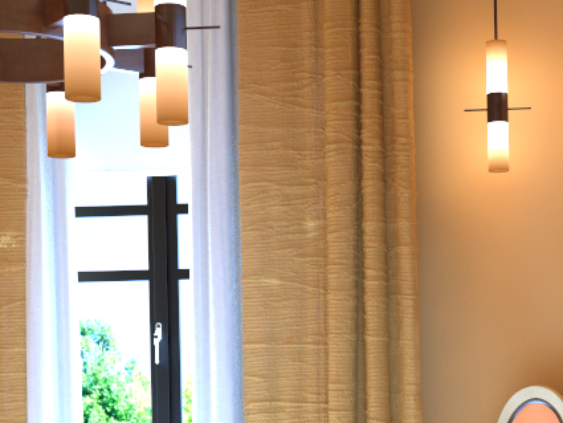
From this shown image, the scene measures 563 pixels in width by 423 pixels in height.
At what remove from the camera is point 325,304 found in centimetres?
495

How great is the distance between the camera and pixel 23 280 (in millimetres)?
5147

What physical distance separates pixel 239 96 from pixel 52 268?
110 cm

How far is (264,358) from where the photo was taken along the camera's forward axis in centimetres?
495

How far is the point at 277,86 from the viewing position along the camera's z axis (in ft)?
16.6

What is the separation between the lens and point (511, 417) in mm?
4796

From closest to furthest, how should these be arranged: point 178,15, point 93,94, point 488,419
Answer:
point 93,94 < point 178,15 < point 488,419

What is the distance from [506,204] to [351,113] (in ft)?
2.53

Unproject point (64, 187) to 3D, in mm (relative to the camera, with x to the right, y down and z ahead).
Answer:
(-934, -96, 5217)

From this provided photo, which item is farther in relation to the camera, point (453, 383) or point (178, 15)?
point (453, 383)

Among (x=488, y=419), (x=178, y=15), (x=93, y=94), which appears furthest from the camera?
(x=488, y=419)

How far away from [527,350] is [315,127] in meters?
1.31

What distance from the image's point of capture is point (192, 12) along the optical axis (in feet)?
17.1

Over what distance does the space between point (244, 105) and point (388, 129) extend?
0.62 meters

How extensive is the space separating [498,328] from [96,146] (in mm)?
2028

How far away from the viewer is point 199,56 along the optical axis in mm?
5185

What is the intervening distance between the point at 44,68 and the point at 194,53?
1.57 m

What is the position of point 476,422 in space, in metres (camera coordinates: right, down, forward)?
(0.83, 0.90, 4.93)

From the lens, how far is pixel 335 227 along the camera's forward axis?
489 centimetres

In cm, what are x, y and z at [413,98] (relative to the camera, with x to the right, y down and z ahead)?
(57, -48, 513)

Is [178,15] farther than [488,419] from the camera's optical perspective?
No

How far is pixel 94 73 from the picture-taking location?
298 cm

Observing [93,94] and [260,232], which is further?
[260,232]
